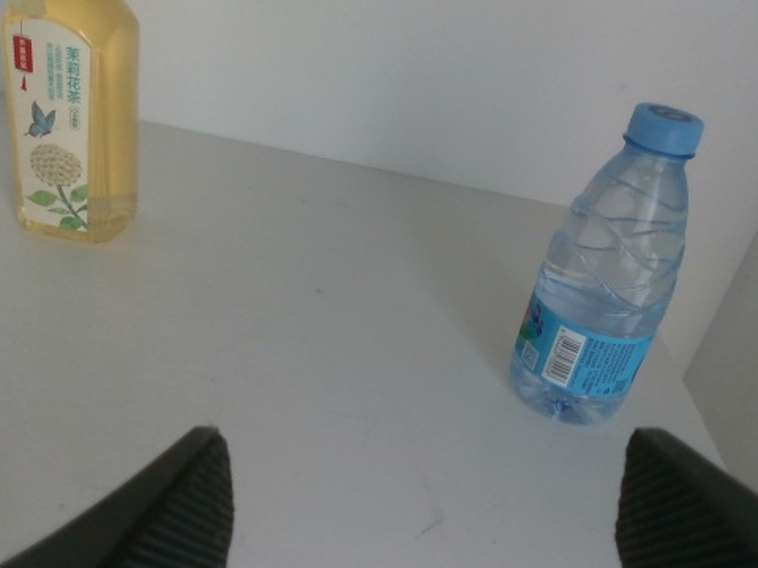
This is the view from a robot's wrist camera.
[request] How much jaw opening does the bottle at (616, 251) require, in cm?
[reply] 6.4 cm
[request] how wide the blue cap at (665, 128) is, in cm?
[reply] 3.1 cm
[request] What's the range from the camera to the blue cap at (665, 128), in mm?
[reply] 316 mm
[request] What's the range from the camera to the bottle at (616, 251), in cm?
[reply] 34.3 cm
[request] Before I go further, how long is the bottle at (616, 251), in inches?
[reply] 6.7 in
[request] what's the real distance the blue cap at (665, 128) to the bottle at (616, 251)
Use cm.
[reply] 6.1 cm
